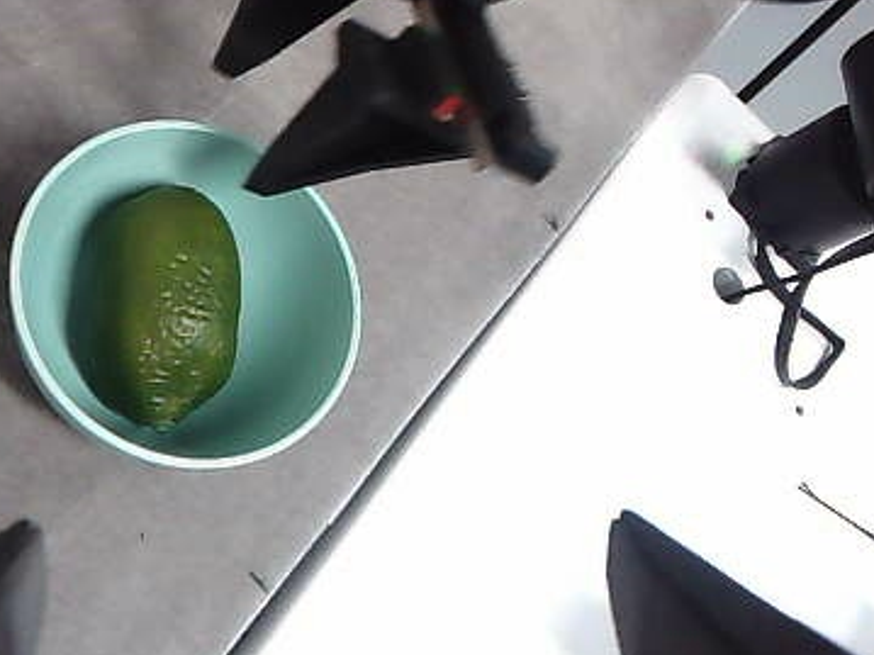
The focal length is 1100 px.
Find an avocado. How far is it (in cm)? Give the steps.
Location: (169, 303)
Endpoints: (155, 186), (155, 429)
Apparent span = 429 - 186 = 243 px
Actual span ≈ 8.4 cm
Distance = focal length * actual span / apparent span = 1100 * 8.4 / 243 = 38.0 cm
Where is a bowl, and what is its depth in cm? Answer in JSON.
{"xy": [300, 266], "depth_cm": 40.8}
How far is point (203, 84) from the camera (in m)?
0.46
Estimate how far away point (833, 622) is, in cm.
51.3
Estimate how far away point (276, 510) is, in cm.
41.3
